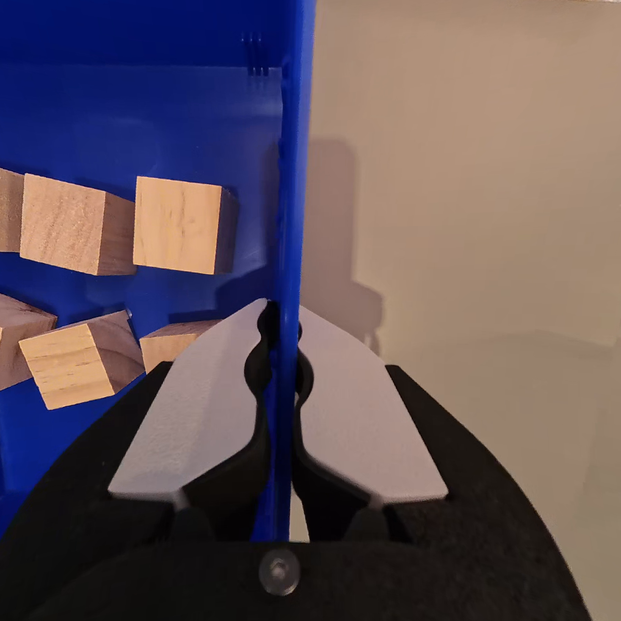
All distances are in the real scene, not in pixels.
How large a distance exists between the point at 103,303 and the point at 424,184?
192 mm

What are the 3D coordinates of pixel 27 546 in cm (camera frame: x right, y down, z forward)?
(-4.5, 3.8, 4.8)

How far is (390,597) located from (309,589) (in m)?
0.011

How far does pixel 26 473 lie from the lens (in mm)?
206

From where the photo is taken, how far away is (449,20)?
184mm

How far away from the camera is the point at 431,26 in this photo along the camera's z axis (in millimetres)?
184

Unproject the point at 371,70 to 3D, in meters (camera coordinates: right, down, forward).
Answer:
(0.029, -0.119, 0.185)

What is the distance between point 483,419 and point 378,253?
0.388 ft

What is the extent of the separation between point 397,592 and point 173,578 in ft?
0.102

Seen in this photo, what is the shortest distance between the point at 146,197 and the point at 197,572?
14.9 cm

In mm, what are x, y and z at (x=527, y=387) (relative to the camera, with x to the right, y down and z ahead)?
(125, 47, 208)

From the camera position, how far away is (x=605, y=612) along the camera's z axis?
25.9cm

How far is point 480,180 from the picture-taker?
0.634 ft

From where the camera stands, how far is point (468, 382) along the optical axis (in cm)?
20.8

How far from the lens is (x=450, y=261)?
0.198m

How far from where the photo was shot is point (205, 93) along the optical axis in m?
0.179

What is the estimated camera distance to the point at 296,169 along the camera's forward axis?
0.096 metres
